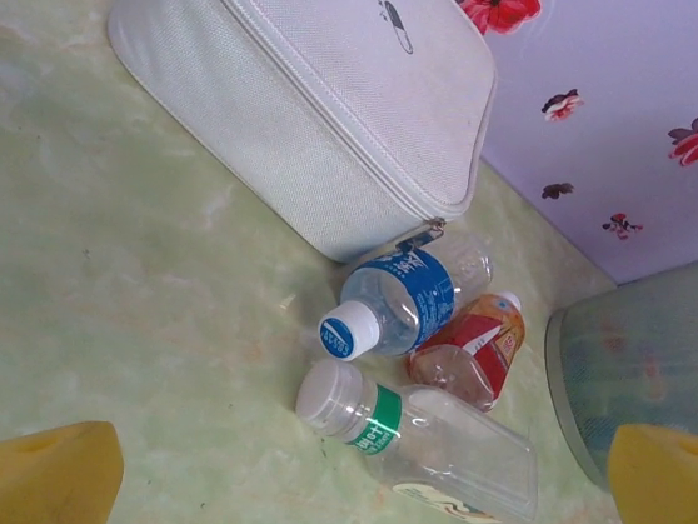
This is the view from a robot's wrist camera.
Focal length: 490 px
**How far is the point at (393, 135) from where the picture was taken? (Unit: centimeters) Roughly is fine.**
Somewhere near 28 centimeters.

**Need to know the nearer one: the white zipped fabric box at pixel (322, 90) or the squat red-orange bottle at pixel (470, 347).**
The white zipped fabric box.

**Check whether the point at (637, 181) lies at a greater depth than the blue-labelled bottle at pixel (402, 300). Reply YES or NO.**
YES.

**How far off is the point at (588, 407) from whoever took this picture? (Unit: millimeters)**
About 476 millimeters.

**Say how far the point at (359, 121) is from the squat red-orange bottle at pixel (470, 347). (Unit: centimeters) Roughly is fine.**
Around 17 centimeters.

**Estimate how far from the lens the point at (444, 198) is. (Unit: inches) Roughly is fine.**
About 12 inches.

